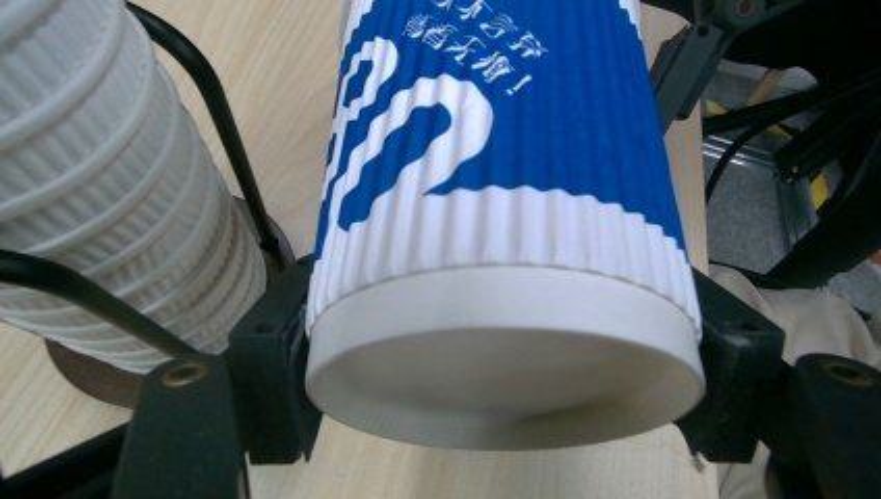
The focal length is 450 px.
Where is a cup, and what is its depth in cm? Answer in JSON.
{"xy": [499, 208], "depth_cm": 5.6}
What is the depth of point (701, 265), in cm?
27.3
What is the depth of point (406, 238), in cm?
5.7
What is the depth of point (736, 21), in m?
0.124
